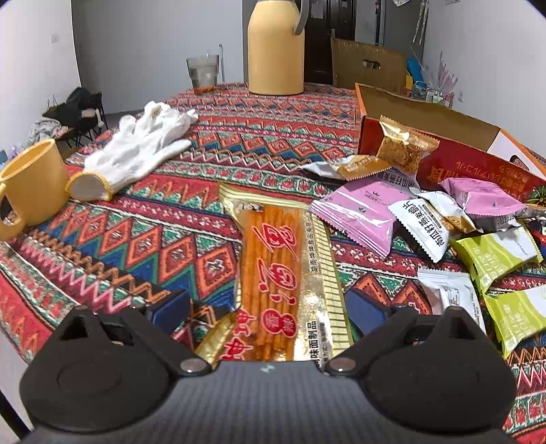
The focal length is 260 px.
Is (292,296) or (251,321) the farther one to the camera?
(292,296)

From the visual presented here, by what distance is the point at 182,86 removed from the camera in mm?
2649

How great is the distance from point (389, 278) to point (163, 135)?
33.8cm

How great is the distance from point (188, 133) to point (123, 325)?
364 mm

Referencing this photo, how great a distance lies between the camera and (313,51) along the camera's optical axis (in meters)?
3.813

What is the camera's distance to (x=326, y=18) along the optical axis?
10.882ft

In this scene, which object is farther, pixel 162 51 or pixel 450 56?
pixel 162 51

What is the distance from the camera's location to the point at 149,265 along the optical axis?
181mm

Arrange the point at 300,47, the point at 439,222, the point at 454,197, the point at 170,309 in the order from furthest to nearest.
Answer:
the point at 300,47 → the point at 454,197 → the point at 439,222 → the point at 170,309

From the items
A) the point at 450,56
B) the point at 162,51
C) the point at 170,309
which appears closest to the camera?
the point at 170,309

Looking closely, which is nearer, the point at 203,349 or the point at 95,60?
the point at 203,349

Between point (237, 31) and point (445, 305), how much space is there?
2935 millimetres

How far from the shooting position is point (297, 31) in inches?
17.60

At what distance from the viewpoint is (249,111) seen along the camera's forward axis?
45.7 centimetres

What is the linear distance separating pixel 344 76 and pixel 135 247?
117.1cm

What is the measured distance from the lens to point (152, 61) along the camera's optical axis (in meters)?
2.449

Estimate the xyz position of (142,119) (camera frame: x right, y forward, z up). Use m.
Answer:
(-0.203, 0.345, 0.174)

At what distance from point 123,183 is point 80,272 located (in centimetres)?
12.0

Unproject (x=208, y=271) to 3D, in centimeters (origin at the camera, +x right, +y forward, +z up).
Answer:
(-4.3, 17.7, -3.1)

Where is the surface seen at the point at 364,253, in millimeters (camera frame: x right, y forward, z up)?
(75, 190, -20)

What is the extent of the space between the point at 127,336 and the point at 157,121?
0.368 meters

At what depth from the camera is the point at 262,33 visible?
1.504 ft

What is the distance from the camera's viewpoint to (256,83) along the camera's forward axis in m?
0.554
